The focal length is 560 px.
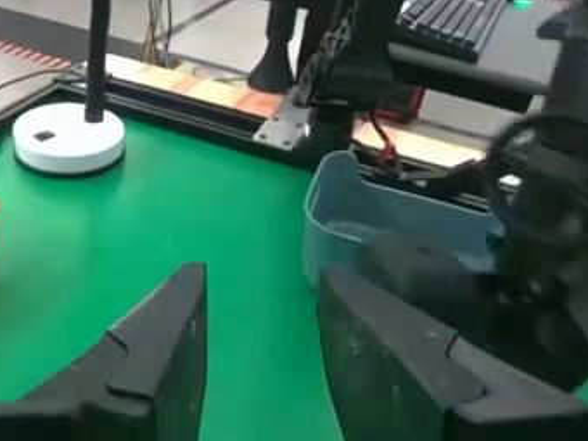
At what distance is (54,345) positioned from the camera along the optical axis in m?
0.408

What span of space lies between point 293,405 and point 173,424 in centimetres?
36.5

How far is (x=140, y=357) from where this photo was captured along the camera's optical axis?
67mm

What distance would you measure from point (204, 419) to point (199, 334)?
33.2cm

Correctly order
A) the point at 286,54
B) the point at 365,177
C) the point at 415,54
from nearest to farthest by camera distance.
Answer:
1. the point at 365,177
2. the point at 415,54
3. the point at 286,54

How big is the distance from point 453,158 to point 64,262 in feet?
1.661

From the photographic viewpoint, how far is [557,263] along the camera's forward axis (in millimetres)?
270

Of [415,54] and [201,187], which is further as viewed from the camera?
[415,54]

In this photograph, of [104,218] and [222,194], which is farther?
[222,194]

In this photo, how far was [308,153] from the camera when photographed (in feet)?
2.220

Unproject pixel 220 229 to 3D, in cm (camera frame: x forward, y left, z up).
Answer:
(55.9, 7.5, -0.8)

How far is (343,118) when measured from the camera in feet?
2.188

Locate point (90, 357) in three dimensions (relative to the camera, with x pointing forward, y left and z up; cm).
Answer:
(6.6, 2.5, -1.7)

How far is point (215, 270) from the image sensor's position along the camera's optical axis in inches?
20.11

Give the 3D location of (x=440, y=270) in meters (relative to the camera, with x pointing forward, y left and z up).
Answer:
(0.272, -0.066, -0.023)

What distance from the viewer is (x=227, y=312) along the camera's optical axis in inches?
18.59

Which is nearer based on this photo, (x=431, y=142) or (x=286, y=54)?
(x=431, y=142)

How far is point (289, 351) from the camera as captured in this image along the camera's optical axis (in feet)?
1.483

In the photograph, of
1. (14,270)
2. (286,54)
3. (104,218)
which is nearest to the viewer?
(14,270)

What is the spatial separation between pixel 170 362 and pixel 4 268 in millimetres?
458

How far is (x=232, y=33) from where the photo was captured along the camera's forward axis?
3.510 metres

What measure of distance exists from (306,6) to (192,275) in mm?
927

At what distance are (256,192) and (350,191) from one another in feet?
0.343
